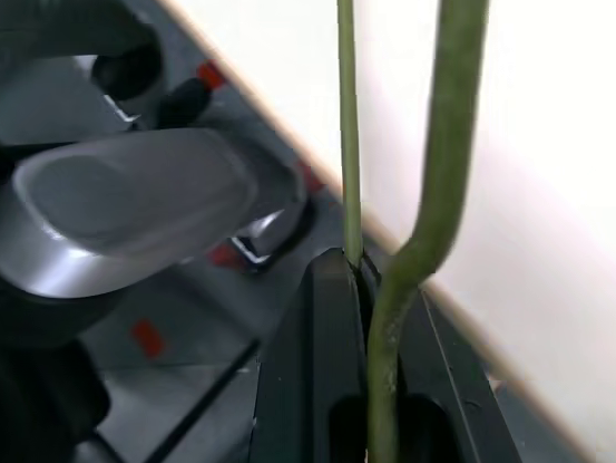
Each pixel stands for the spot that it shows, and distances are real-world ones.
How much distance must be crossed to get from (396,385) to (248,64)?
100 mm

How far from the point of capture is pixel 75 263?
9.10 inches

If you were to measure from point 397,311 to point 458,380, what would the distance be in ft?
0.042

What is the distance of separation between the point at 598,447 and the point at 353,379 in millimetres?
99

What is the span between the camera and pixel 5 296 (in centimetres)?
23.3

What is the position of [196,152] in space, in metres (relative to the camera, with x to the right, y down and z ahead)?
(-0.082, -0.058, 0.321)

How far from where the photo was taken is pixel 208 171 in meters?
0.318

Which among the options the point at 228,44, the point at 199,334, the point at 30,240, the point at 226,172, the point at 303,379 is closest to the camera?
the point at 303,379

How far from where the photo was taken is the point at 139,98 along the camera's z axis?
614 mm

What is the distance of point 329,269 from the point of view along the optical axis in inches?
3.16

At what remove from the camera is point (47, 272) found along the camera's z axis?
9.01 inches

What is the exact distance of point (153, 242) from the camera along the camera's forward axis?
0.264m

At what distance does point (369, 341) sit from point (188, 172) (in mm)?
262

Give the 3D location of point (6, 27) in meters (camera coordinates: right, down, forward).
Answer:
(-0.254, -0.172, 0.359)

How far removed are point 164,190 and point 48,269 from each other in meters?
0.083

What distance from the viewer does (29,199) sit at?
0.733ft

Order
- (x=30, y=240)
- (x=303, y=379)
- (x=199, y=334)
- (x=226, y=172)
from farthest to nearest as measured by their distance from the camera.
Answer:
(x=199, y=334) > (x=226, y=172) > (x=30, y=240) > (x=303, y=379)

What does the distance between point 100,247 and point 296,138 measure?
16.1cm

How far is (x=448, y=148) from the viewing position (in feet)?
0.174

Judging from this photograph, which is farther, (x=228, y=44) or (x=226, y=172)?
(x=226, y=172)

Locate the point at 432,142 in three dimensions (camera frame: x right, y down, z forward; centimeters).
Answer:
(1.5, -1.1, 5.4)
